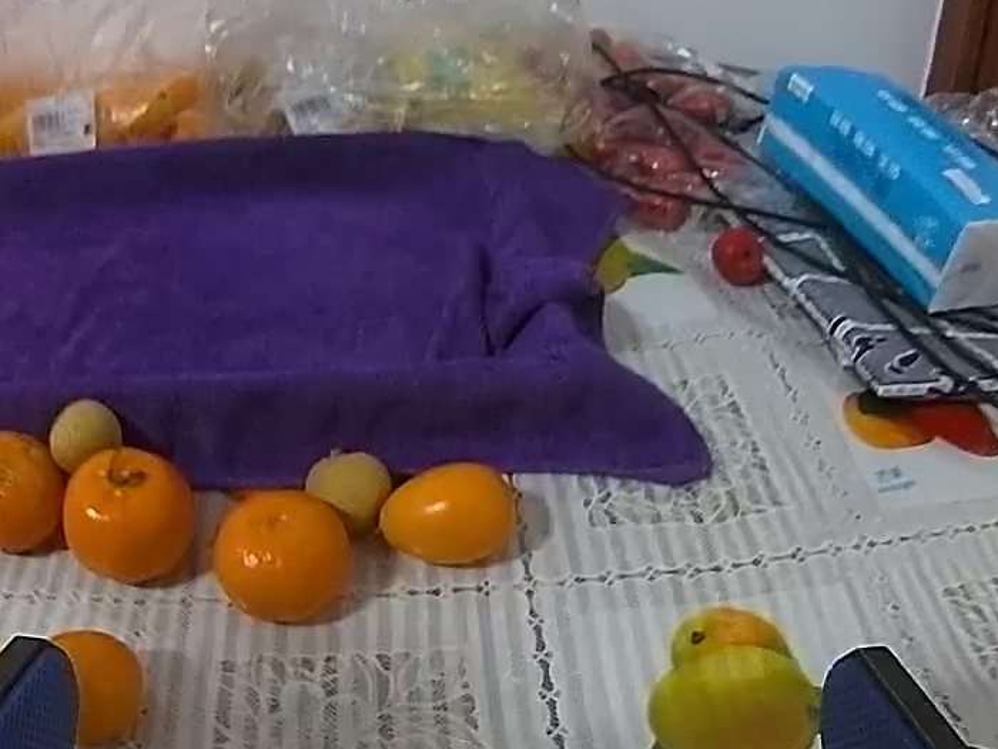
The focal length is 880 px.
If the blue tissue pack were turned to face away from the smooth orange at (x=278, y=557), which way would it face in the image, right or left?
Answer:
right
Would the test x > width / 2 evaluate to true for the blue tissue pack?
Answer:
yes
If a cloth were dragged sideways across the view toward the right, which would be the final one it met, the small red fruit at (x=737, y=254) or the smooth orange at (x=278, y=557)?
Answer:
the small red fruit
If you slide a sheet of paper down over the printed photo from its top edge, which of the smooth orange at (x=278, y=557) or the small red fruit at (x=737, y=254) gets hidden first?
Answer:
the small red fruit
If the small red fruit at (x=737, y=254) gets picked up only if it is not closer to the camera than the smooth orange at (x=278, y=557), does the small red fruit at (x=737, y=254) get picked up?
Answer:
yes
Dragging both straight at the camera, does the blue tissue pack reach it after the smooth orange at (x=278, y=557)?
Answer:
yes
